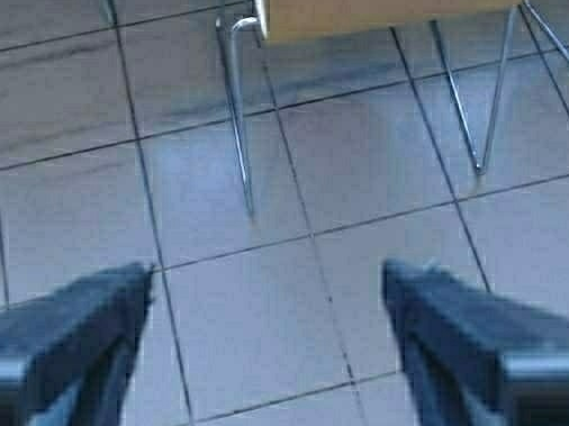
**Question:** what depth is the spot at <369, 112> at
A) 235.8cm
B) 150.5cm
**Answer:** B

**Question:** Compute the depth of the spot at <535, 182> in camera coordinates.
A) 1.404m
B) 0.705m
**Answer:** A

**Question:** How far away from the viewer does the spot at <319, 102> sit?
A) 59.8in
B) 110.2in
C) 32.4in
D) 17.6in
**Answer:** A

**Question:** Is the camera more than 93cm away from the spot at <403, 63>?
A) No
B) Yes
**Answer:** B

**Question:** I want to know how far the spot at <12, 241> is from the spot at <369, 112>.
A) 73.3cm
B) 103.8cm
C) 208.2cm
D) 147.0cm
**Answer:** A

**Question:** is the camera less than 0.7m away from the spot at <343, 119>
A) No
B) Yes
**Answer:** A

